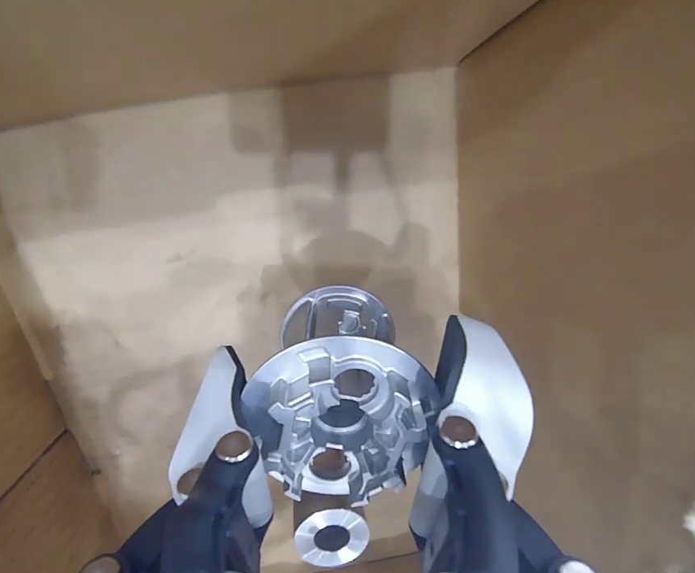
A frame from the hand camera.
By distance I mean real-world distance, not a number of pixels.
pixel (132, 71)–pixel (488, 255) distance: 0.153 m
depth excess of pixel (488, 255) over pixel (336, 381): 0.065 m
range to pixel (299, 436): 0.107 m
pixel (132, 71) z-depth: 0.139 m
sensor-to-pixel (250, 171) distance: 0.185 m
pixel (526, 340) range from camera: 0.154 m
